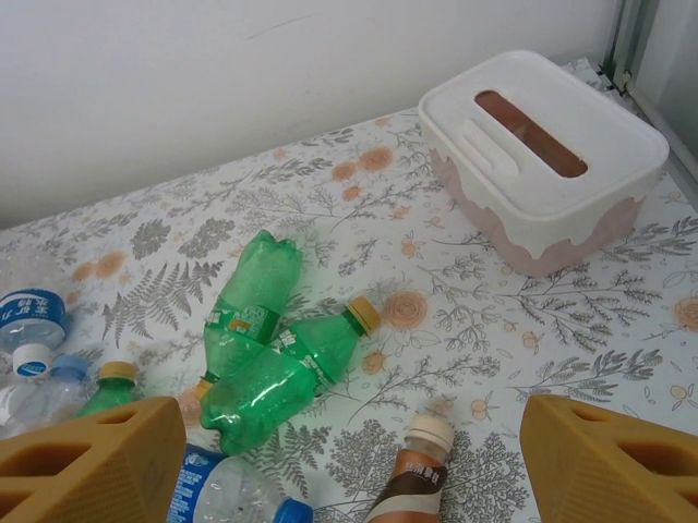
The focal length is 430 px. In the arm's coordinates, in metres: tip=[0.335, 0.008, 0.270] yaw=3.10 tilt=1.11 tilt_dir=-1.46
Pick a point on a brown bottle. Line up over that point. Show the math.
Brown bottle: pixel (410, 498)
Going straight down, the gripper lands at: (461, 518)
Error right in the image ~ -0.026 m
Error up in the image ~ 0.009 m
Image right, in the arm's axes = (cos(yaw), sin(yaw)) = (cos(3.10), sin(3.10)) = (-0.999, 0.042)
Image up, in the arm's axes = (-sin(yaw), cos(yaw)) = (-0.042, -0.999)
Move = error right * image right + error up * image up = -0.026 * (-0.999, 0.042) + 0.009 * (-0.042, -0.999) = (0.026, -0.010) m
Goal = tip + move = (0.335, 0.008) + (0.026, -0.010) = (0.361, -0.002) m
Distance to move = sqrt(0.026**2 + (-0.010)**2) = 0.028 m
Lined up already (within 0.02 m)? 0.028 >= 0.02, so no
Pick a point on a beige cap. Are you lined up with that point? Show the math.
Beige cap: pixel (428, 427)
Going straight down, the gripper lands at: (461, 518)
Error right in the image ~ -0.012 m
Error up in the image ~ 0.054 m
Image right, in the arm's axes = (cos(yaw), sin(yaw)) = (cos(3.10), sin(3.10)) = (-0.999, 0.042)
Image up, in the arm's axes = (-sin(yaw), cos(yaw)) = (-0.042, -0.999)
Move = error right * image right + error up * image up = -0.012 * (-0.999, 0.042) + 0.054 * (-0.042, -0.999) = (0.010, -0.054) m
Goal = tip + move = (0.335, 0.008) + (0.010, -0.054) = (0.345, -0.046) m
Distance to move = sqrt(0.010**2 + (-0.054)**2) = 0.055 m
Lined up (within 0.02 m)? 0.055 >= 0.02, so no
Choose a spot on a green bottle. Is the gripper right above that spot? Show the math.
Green bottle: pixel (248, 403)
Going straight down, the gripper lands at: (461, 518)
Error right in the image ~ -0.141 m
Error up in the image ~ 0.075 m
Image right, in the arm's axes = (cos(yaw), sin(yaw)) = (cos(3.10), sin(3.10)) = (-0.999, 0.042)
Image up, in the arm's axes = (-sin(yaw), cos(yaw)) = (-0.042, -0.999)
Move = error right * image right + error up * image up = -0.141 * (-0.999, 0.042) + 0.075 * (-0.042, -0.999) = (0.138, -0.081) m
Goal = tip + move = (0.335, 0.008) + (0.138, -0.081) = (0.473, -0.073) m
Distance to move = sqrt(0.138**2 + (-0.081)**2) = 0.160 m
Lined up (within 0.02 m)? 0.160 >= 0.02, so no
